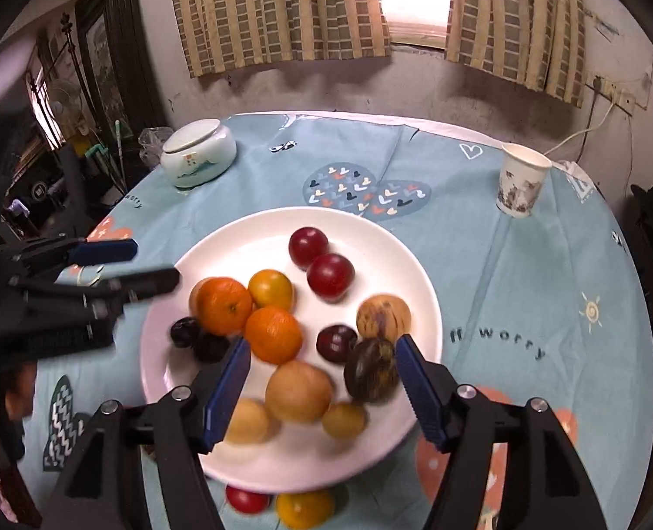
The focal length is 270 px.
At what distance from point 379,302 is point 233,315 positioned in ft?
0.34

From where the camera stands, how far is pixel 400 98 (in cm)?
80.3

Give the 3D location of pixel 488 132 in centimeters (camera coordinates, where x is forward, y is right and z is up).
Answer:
(74.5, 58.2, 48.0)

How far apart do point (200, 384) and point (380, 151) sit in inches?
15.75

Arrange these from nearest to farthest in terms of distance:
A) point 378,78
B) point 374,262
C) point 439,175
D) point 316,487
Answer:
point 316,487, point 374,262, point 439,175, point 378,78

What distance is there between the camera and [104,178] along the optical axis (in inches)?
69.21

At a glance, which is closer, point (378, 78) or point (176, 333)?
point (176, 333)

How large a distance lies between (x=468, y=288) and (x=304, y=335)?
0.517ft

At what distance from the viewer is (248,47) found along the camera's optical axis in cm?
76.4

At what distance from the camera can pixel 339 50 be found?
64.8 centimetres

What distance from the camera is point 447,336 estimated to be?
0.20m

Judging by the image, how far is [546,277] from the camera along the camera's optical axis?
0.710ft

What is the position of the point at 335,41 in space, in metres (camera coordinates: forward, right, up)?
(0.626, 0.029, 0.709)

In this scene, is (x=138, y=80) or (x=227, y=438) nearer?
(x=227, y=438)

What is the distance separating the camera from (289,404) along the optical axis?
151 mm

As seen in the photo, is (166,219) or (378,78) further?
(378,78)

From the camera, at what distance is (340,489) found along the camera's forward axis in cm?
13.7

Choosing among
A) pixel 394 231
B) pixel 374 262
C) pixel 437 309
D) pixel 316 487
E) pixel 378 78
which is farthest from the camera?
pixel 378 78

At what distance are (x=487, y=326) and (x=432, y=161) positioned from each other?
10.28 inches

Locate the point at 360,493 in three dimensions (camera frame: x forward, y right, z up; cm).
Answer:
(13.4, 2.4, -15.8)

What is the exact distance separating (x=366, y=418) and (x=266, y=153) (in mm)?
415

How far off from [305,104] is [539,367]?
1.12 meters

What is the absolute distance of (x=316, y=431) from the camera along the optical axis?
162 millimetres
